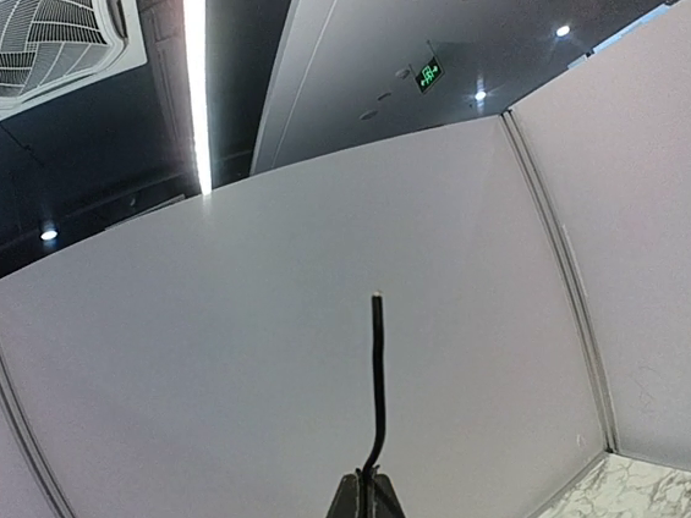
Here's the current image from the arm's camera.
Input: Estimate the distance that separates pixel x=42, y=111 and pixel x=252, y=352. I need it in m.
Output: 3.34 metres.
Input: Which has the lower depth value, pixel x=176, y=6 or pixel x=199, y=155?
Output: Pixel x=176, y=6.
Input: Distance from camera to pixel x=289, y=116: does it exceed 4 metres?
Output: No.
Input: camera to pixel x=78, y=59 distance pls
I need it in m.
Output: 1.46 metres.
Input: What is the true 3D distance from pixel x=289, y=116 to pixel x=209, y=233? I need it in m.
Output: 2.63 metres.
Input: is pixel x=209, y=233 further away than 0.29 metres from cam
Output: Yes.
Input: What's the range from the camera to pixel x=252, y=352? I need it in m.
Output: 0.70 metres.
